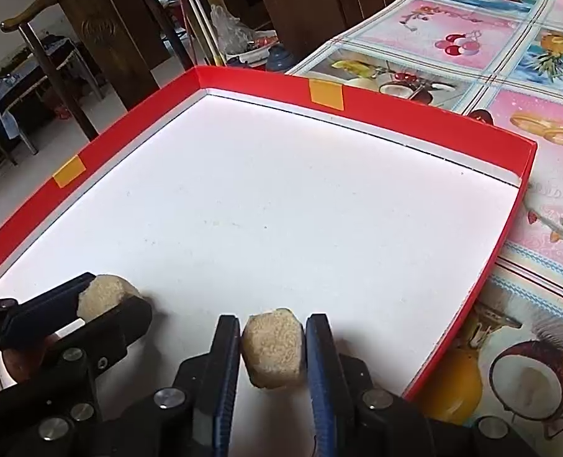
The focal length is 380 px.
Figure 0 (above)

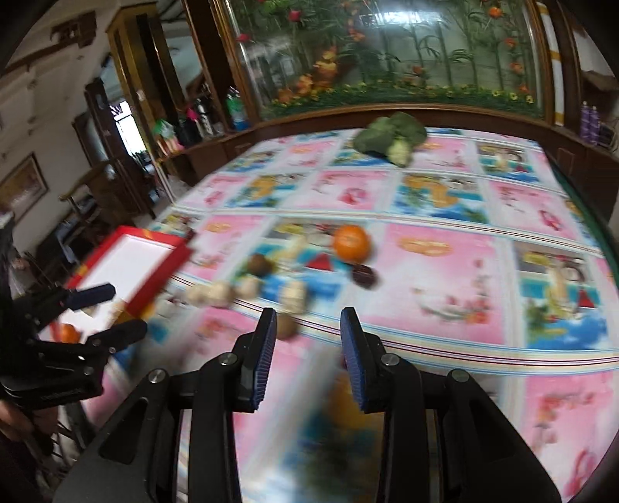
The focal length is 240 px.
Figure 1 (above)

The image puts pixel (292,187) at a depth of 394 millimetres.
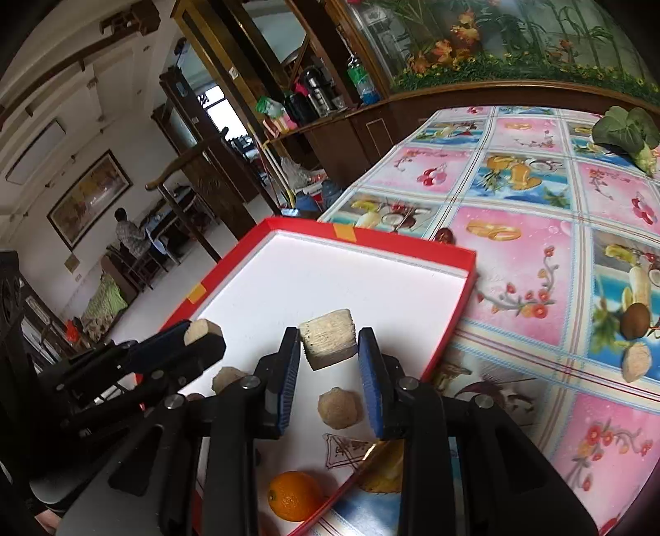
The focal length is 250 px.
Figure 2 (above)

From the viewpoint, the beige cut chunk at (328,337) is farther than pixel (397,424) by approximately 49 millimetres.
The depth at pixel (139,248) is 2992 millimetres.
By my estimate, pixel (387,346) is 162 millimetres from the camera.
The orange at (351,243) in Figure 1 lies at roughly 206 millimetres from the camera.
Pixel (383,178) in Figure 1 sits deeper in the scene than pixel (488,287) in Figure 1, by 181 millimetres.
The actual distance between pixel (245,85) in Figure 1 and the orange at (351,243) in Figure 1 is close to 1533 millimetres.
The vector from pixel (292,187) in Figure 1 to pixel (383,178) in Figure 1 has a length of 152 millimetres.
